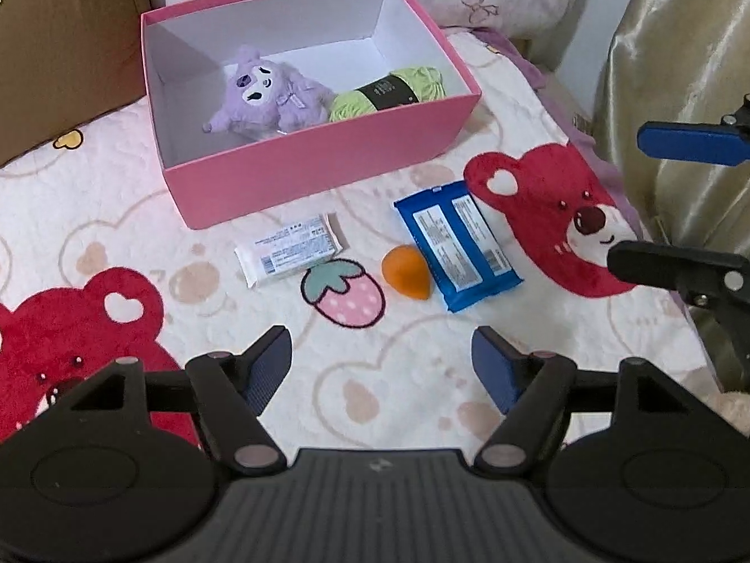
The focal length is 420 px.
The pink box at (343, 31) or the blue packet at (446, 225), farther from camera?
I'd go with the pink box.
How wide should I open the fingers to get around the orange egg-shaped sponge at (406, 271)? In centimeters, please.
3.8 cm wide.
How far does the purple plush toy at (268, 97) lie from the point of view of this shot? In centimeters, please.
Roughly 36.2 cm from the viewpoint.
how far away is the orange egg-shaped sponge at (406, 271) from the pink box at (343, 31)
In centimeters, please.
Somewhere around 31.7 cm.
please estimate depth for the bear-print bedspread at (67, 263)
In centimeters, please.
It's roughly 32.6 cm from the lens.
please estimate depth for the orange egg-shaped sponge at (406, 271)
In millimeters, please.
The depth is 367 mm.
